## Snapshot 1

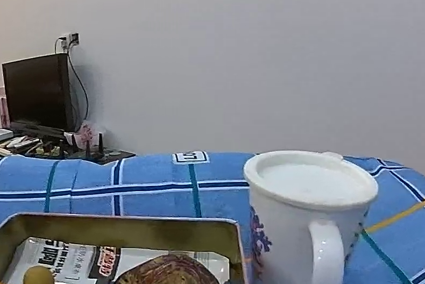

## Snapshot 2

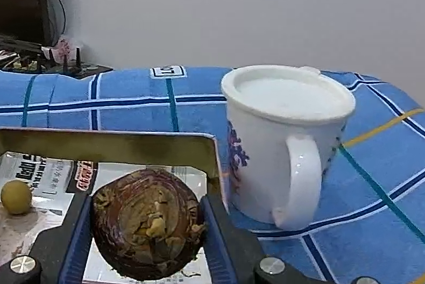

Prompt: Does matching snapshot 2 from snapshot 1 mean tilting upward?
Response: no

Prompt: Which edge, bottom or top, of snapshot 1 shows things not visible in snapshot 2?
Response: top

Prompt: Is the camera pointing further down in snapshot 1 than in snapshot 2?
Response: no

